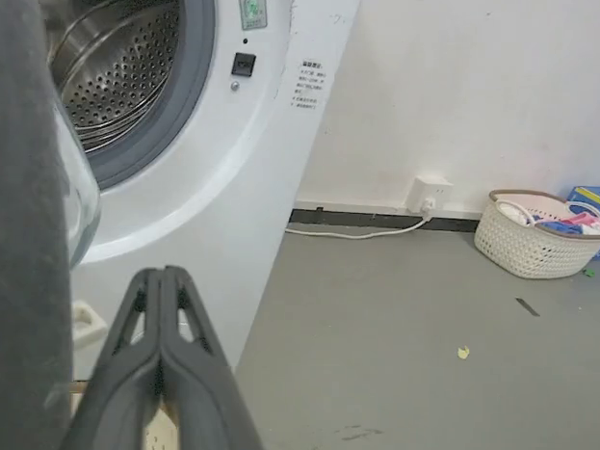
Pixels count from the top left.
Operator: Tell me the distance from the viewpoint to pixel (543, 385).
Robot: It's about 101.6cm away.
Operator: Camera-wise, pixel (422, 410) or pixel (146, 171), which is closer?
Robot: Pixel (146, 171) is closer to the camera.
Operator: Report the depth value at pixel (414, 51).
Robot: Pixel (414, 51) sits about 118.9cm away.
